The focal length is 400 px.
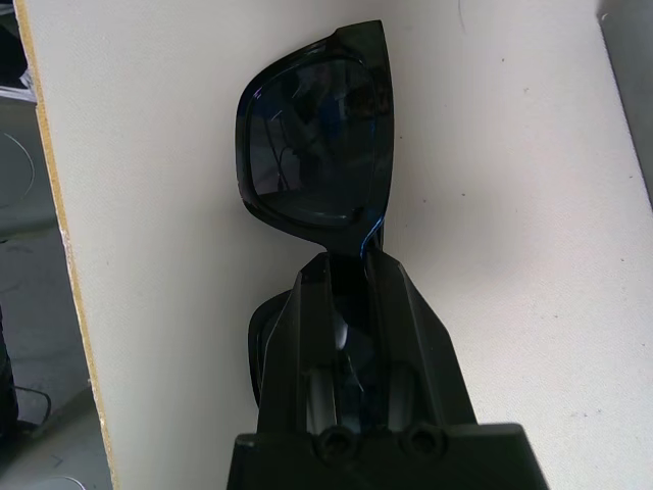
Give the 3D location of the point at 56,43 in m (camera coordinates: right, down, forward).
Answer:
(-0.092, -0.069, 0.137)

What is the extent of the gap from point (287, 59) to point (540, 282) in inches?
4.79

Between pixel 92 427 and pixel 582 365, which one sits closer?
pixel 582 365

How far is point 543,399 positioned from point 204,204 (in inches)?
5.92

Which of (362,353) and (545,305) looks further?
(545,305)

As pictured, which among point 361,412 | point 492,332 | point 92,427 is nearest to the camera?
point 361,412

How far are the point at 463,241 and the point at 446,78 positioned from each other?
6.0cm

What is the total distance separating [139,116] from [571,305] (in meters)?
0.176

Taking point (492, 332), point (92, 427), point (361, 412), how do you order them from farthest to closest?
point (92, 427) → point (492, 332) → point (361, 412)

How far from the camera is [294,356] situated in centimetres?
8.7

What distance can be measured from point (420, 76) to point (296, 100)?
2.05 inches

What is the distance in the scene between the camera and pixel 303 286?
0.357 ft

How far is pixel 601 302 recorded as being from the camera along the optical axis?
15.5 cm

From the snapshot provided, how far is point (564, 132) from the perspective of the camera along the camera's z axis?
14.8 cm

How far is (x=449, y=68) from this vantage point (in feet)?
0.474

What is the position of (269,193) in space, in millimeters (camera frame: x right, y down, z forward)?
(-16, -16, 125)

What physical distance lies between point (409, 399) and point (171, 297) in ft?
0.326

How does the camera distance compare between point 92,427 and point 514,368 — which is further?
point 92,427

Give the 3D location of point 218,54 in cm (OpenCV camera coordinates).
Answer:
(-3.6, -6.7, 14.1)

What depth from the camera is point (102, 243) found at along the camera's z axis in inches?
5.67

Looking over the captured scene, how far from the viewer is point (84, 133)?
0.461ft

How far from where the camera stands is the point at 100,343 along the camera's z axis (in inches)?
5.78

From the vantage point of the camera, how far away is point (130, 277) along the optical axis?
14.5 centimetres
